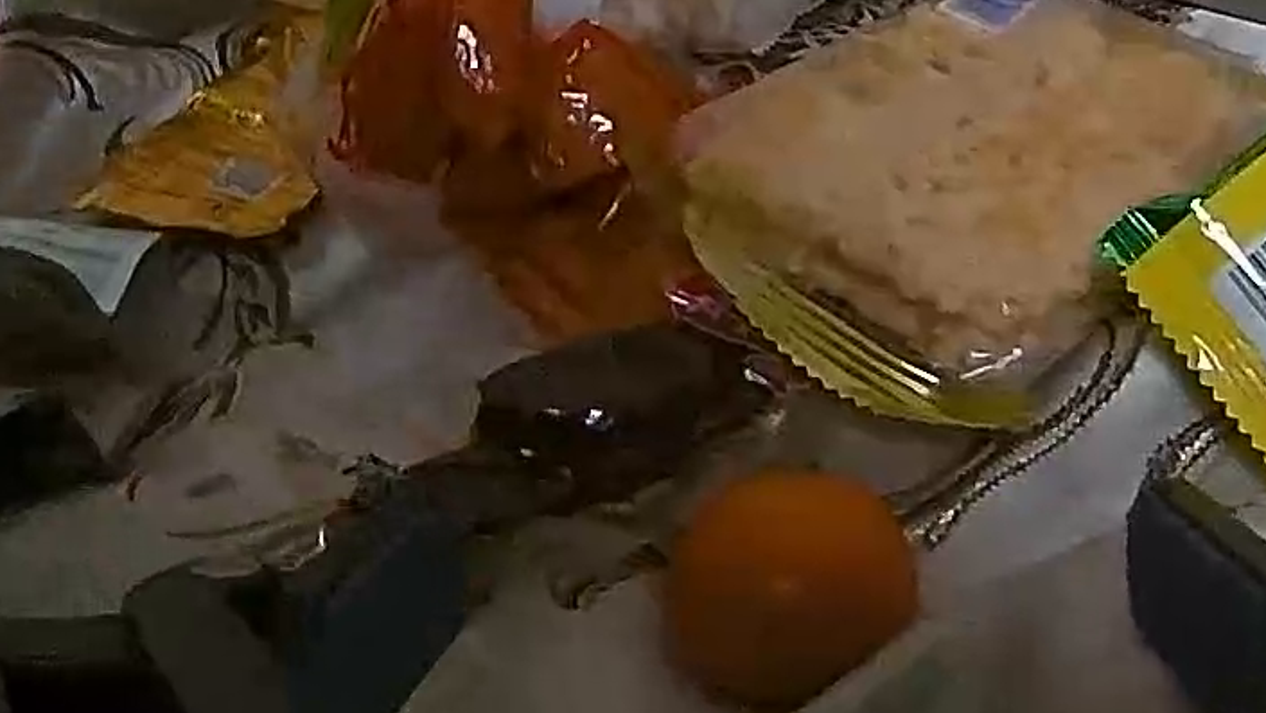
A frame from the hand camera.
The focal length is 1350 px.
If the camera wanted to lean toward the cracker pack at [963, 184], which way would it lean, right or left? Format: JSON
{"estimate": "right"}
After a horizontal flip of the picture, which one should I tell a viewer is the rightmost, the dark wrapped sweet at [602, 397] or the cracker pack at [963, 184]? Format: JSON
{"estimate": "the dark wrapped sweet"}
